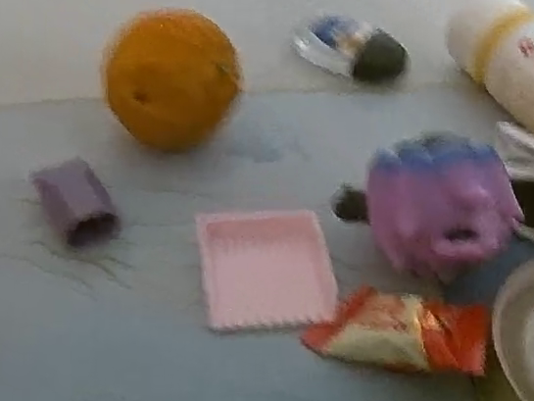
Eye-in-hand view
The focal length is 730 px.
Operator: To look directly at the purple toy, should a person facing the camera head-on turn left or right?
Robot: Left
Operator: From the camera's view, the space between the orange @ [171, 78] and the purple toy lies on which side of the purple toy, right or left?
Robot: Left
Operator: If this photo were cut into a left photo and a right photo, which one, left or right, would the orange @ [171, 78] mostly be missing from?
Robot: Right
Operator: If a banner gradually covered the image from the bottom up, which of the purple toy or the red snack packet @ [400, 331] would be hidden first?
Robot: The red snack packet
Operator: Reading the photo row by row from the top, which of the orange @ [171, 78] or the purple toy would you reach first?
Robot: The orange
